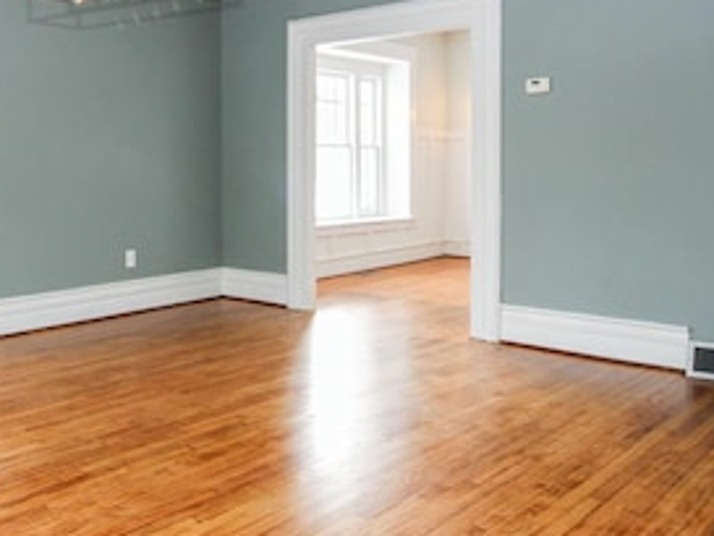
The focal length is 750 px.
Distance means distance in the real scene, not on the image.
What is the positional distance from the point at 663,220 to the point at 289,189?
109 inches

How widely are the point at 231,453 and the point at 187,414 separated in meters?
0.55

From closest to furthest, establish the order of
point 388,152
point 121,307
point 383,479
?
1. point 383,479
2. point 121,307
3. point 388,152

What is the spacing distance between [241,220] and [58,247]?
5.79 feet

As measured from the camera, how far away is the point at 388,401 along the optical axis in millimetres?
3969

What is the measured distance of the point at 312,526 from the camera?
102 inches

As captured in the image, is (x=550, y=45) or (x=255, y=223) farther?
(x=255, y=223)

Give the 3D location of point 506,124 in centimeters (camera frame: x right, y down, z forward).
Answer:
(93, -97, 515)

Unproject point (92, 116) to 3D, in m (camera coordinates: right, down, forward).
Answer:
(-2.03, -1.16, 5.42)

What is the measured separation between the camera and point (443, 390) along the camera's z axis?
13.8 feet

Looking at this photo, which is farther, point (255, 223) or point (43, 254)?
point (255, 223)

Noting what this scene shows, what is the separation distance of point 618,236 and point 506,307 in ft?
2.74

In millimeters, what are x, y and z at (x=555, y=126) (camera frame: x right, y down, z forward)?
(1204, -915, 5006)

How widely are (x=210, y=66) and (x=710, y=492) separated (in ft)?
16.0

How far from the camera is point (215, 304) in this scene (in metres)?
6.43

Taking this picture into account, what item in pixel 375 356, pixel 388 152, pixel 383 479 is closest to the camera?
pixel 383 479

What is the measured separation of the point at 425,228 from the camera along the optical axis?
9.68 metres

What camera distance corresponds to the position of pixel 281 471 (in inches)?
119

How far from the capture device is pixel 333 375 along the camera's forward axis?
14.4 feet

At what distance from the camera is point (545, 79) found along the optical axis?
4990mm

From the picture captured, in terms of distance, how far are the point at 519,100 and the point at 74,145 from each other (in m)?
3.15

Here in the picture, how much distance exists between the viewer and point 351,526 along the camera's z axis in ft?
8.57
